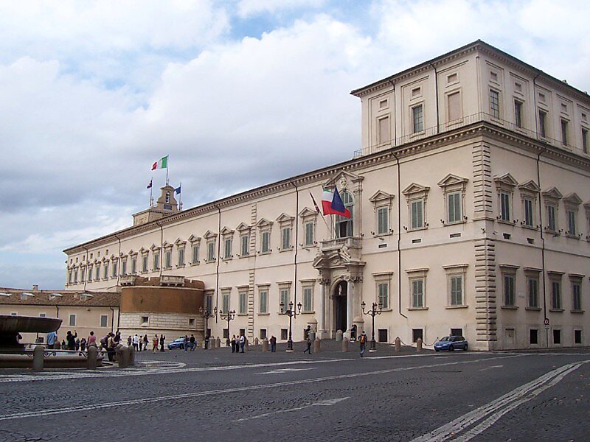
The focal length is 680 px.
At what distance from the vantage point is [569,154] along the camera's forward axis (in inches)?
1766

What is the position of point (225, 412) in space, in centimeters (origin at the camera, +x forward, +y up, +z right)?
(1175, -330, -120)

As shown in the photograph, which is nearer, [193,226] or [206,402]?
[206,402]

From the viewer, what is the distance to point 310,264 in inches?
2007

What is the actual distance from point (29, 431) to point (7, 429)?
1.39ft

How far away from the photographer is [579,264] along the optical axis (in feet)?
145

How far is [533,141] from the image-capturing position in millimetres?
42062

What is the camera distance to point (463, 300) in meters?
38.9

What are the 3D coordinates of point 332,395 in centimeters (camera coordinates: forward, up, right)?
(1474, -376, 80)

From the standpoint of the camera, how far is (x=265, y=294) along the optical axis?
56.2 m

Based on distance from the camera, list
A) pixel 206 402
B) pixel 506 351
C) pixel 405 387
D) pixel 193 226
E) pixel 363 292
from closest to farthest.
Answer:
pixel 206 402
pixel 405 387
pixel 506 351
pixel 363 292
pixel 193 226

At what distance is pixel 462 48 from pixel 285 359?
73.1 feet

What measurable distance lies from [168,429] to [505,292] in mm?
32239

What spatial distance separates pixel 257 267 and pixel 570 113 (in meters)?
27.0

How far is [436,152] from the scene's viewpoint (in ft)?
137

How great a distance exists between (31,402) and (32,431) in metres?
3.91

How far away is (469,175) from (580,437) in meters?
31.6

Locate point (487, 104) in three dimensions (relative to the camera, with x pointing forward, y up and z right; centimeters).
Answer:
(4144, 704, 1165)

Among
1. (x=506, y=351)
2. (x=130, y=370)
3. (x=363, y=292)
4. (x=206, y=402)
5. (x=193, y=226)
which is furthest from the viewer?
(x=193, y=226)

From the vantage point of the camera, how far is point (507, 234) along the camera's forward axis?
39.6 metres

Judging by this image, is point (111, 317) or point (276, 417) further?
point (111, 317)

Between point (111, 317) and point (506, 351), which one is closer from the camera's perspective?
point (506, 351)

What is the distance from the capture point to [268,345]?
154 ft
